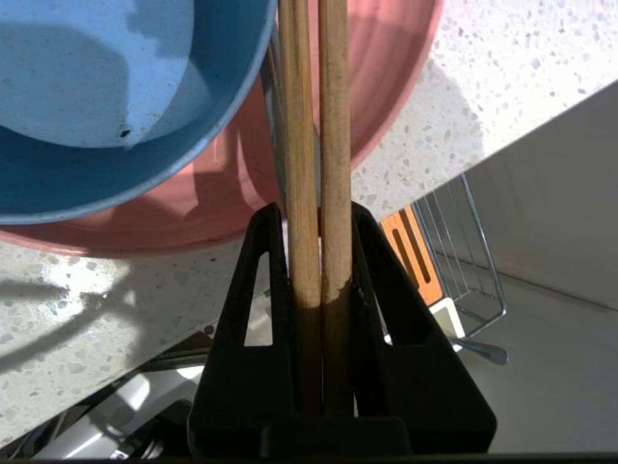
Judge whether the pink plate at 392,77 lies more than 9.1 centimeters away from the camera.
Yes.
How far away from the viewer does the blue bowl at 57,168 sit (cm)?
11.7
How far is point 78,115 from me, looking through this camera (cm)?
12.9
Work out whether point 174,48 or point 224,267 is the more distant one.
point 224,267
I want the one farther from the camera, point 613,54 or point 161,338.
point 613,54
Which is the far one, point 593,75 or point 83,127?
point 593,75
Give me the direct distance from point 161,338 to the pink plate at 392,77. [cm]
13.0
